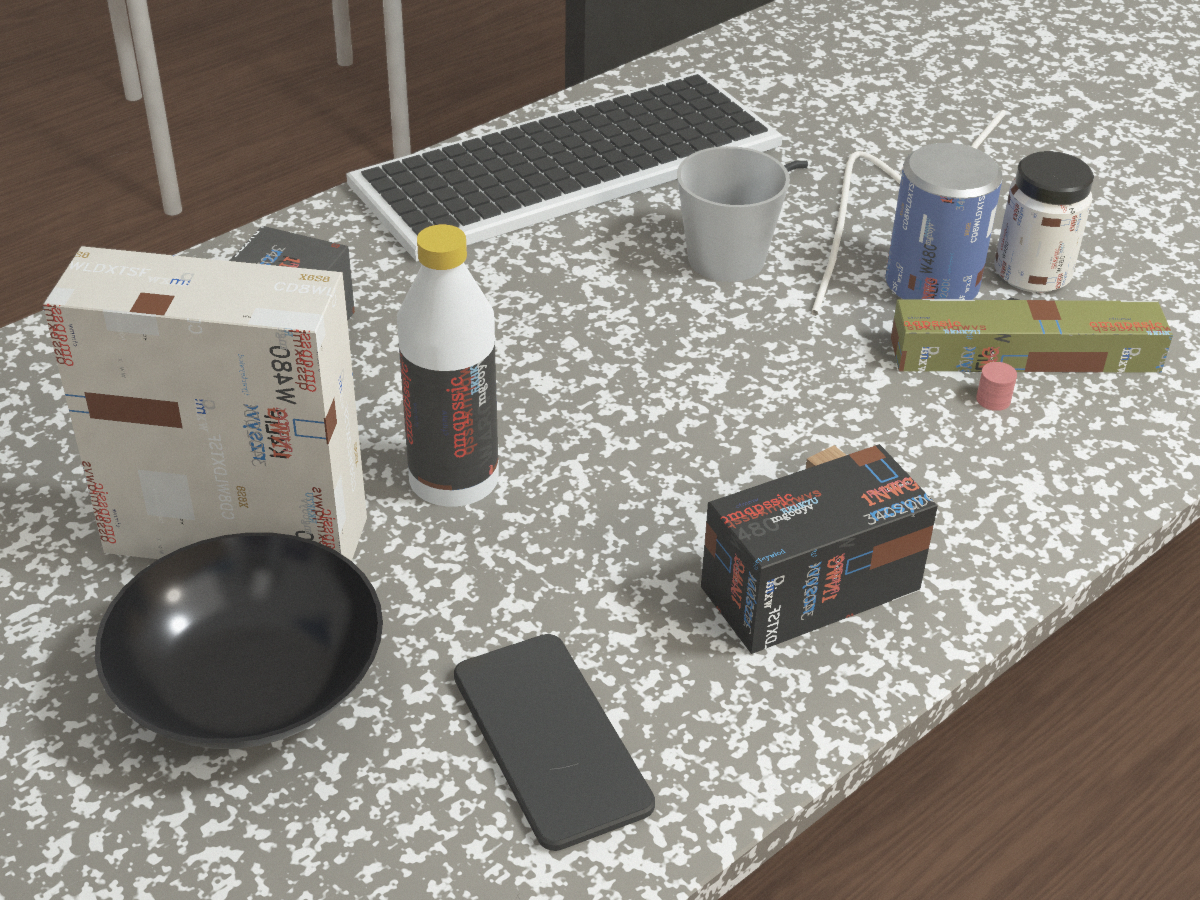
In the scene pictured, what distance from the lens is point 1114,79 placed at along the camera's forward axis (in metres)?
1.590

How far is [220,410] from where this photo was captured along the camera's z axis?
0.996 meters

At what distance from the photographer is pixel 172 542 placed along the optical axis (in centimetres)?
107.8

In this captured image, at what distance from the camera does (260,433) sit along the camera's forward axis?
1004 mm

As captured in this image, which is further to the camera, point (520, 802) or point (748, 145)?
point (748, 145)

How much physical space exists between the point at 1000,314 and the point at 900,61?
1.483 feet

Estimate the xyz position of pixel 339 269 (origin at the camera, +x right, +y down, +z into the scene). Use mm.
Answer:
(-193, -134, 1248)

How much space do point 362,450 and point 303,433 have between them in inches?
6.94

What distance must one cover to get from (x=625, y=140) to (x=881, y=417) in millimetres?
391

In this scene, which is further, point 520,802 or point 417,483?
point 417,483

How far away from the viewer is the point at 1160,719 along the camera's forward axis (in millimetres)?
1945

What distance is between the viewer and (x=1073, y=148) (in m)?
1.495

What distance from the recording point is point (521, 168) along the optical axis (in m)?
1.422

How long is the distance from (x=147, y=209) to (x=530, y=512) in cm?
175.4

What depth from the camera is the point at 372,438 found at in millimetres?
1185

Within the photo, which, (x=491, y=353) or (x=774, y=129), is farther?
(x=774, y=129)

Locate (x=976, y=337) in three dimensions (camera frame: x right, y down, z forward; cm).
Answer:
(27.5, -8.2, 123.2)

